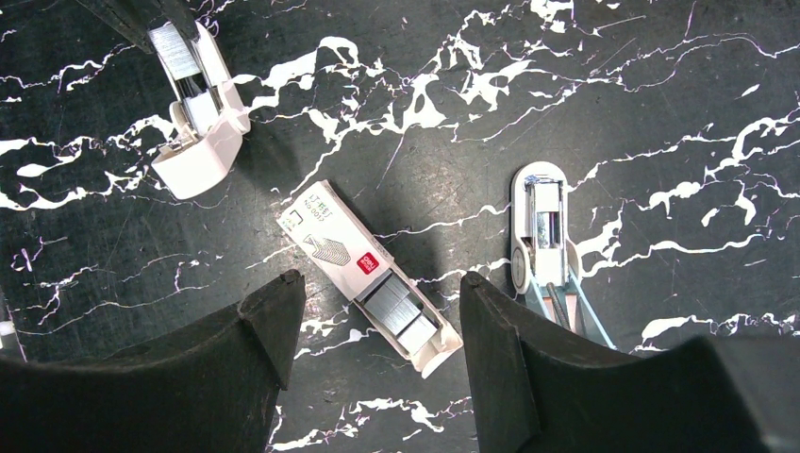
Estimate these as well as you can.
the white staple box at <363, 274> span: 11.0 centimeters
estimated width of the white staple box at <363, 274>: 2.9 centimeters
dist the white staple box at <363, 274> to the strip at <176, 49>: 13.0 centimeters
